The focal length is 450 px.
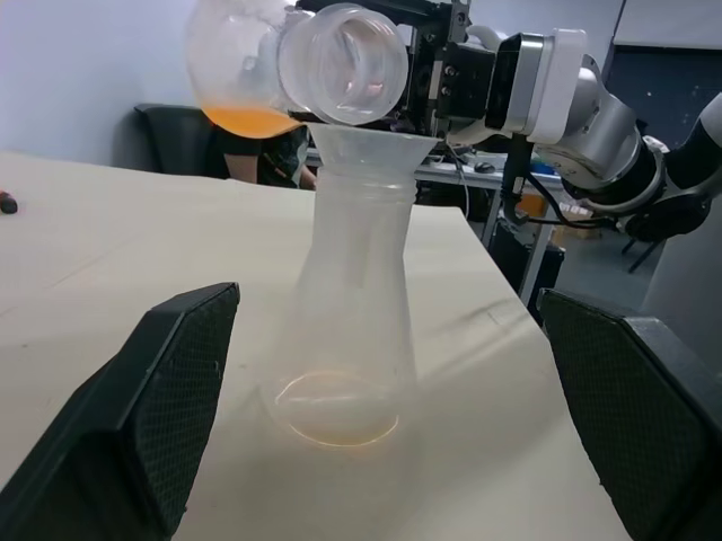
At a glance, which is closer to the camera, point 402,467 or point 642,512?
point 642,512

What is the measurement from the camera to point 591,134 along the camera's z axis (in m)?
0.282

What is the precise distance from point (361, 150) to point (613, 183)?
0.800 ft

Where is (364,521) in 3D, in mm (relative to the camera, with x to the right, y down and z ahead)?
(2, 110, 194)

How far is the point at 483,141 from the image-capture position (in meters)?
0.256

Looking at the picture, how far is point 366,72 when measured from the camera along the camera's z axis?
0.179 m

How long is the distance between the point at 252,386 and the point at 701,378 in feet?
0.786

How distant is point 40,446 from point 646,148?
38.4 centimetres

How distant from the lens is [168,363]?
6.5 cm

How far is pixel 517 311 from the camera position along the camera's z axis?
425 mm

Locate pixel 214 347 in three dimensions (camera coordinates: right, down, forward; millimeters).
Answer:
(-28, 14, 84)

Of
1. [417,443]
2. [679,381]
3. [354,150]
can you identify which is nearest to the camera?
[679,381]

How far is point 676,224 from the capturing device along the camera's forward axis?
0.345 metres

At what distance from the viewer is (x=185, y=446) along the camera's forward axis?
0.230ft

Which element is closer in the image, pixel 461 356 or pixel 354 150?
pixel 354 150

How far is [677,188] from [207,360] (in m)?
0.374

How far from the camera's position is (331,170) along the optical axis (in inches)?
6.83
